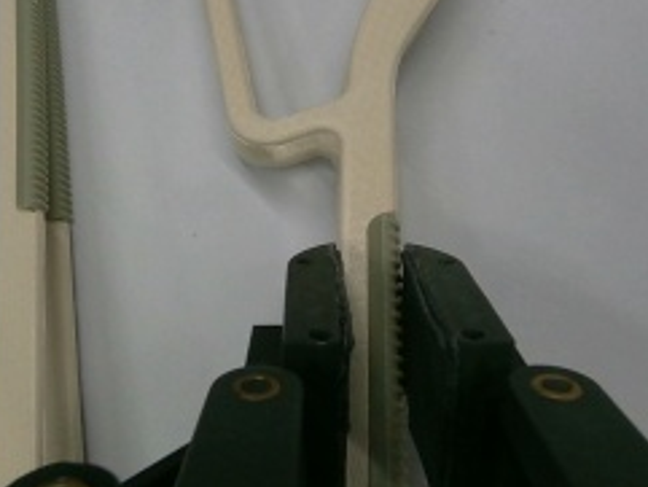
**Figure out the depth difference between pixel (x=522, y=211) and the closer pixel (x=377, y=283)**
3.3 cm

**Figure out the depth difference between pixel (x=584, y=133) and the closer pixel (x=30, y=447)**
3.9 cm

**Figure out the depth difference between pixel (x=63, y=283) and the closer pixel (x=307, y=402)**
5.5 cm

**If I'm looking through this camera, how far away is pixel (x=240, y=168)?**
14.1 cm

**need distance pixel (x=377, y=283) to pixel (x=584, y=133)**
6.9 cm

